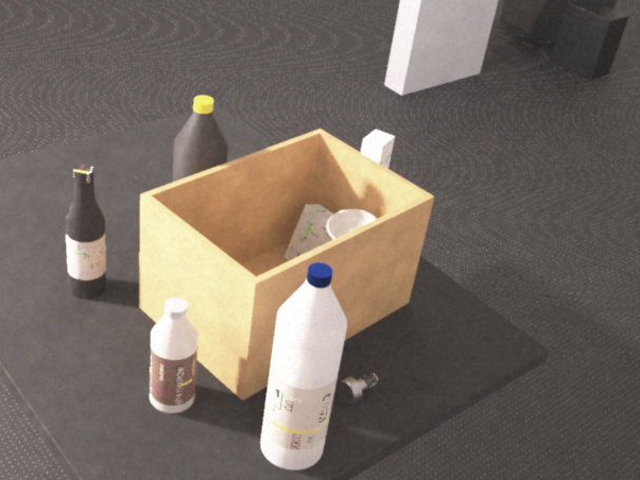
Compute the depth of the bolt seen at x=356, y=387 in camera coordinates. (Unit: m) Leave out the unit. 1.27
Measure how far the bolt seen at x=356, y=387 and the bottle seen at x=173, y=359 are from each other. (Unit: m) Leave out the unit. 0.28
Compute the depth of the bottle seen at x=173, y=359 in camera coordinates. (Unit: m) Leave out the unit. 1.17
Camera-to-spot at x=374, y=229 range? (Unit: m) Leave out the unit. 1.30
